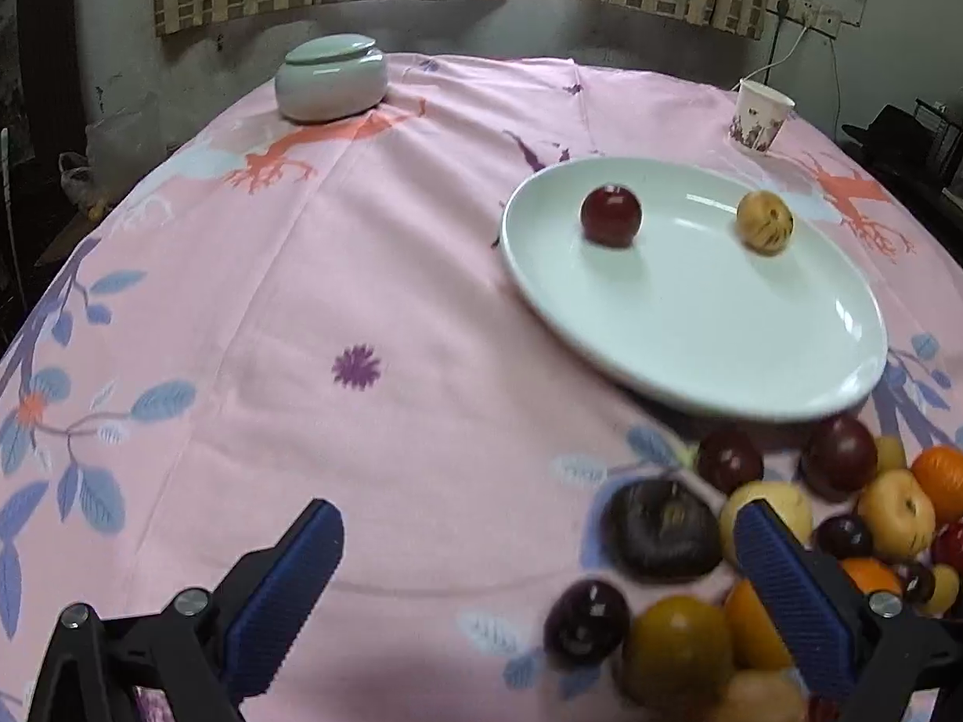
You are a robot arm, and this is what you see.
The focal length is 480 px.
Would the claim that the lidded pale green jar is larger than the ribbed yellow fruit at column 765, row 222 be incorrect for the real objects?
no

A helper must lay a rope straight from the camera to one object. Which requires the shortest rope, the paper cup or the ribbed yellow fruit at column 765, row 222?
the ribbed yellow fruit

If the dark red fruit at column 611, row 216 and the ribbed yellow fruit at column 765, row 222 are sorted by x with reverse=False, which ends up last, the ribbed yellow fruit at column 765, row 222 or the dark red fruit at column 611, row 216?
the ribbed yellow fruit

Zoomed in at the bottom of this image and scrolling up, which of the dark red fruit at column 611, row 216 or the lidded pale green jar comes into view first?
the dark red fruit

Trimming the picture from its left side, which would disappear sooner: the lidded pale green jar or the paper cup?
the lidded pale green jar

If the lidded pale green jar should be pushed toward the ribbed yellow fruit at column 765, row 222, do the fingers go on its right or left side in the camera image?
left

